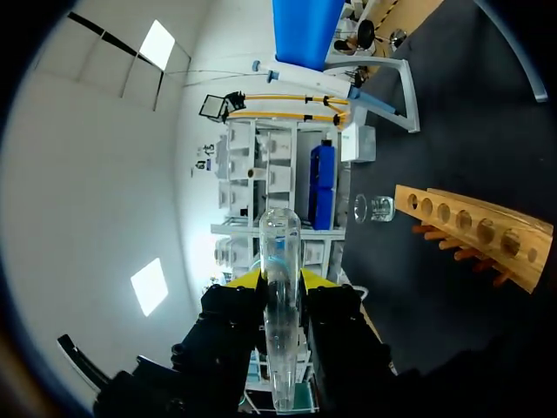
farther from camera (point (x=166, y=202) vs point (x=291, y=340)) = point (x=166, y=202)
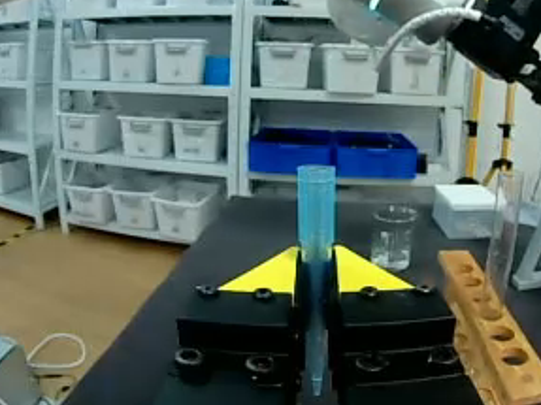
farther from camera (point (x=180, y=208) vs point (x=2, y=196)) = point (x=2, y=196)
